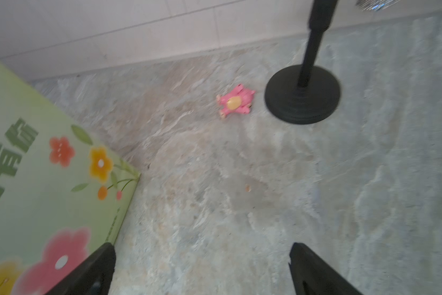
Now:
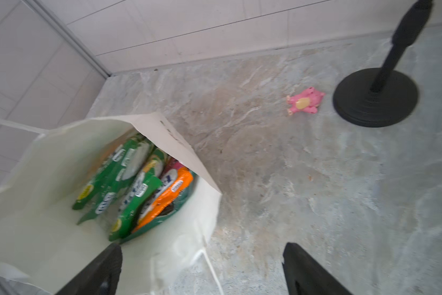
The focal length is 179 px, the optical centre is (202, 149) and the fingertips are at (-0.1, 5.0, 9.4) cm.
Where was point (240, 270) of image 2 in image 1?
out of view
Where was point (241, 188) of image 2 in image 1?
[172, 210]
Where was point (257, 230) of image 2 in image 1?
[190, 265]
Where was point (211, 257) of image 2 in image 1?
out of view
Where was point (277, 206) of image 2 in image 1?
[213, 228]
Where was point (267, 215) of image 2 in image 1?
[201, 242]
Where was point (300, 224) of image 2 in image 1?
[239, 249]
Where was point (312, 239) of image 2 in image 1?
[254, 267]
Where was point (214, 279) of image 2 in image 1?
out of view
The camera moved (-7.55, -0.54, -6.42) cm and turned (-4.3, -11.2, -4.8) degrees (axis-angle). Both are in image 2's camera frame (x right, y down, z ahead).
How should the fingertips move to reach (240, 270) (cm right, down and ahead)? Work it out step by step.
In image 1: out of view, so can't triangulate
Estimated depth ≈ 29.7 cm
Right of the camera ≈ 6.3 cm
Down from the camera ≈ 18.6 cm
From the fingertips = (right, down, depth) − fingertips = (6.3, 18.6, 29.7) − (-0.1, 5.0, 9.4) = (6.4, 13.6, 20.3) cm
Between the fingers? no
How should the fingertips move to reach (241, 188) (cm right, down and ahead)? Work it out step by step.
In image 1: (172, 210)
Lens distortion: small
With the camera's turn undone = (172, 210) rotated by (4.3, 11.2, 4.8) degrees = (203, 193)
Parallax in x = 203 − 241 = -38 px
Pixels from centre = 203 − 202 = 1 px
Depth = (focal length × move right − pixels from centre × move ahead) / parallax = (179 × (-7.55) − 1 × (-6.42)) / (-38) = (-1351.45 − (-6.42)) / (-38) = -1345.03 / (-38) = 35.4 cm
Right of the camera ≈ 7.8 cm
Down from the camera ≈ 7.1 cm
From the fingertips = (right, down, depth) − fingertips = (7.8, 7.1, 35.4) − (-0.1, 5.0, 9.4) = (7.9, 2.1, 26.0) cm
Between the fingers? no
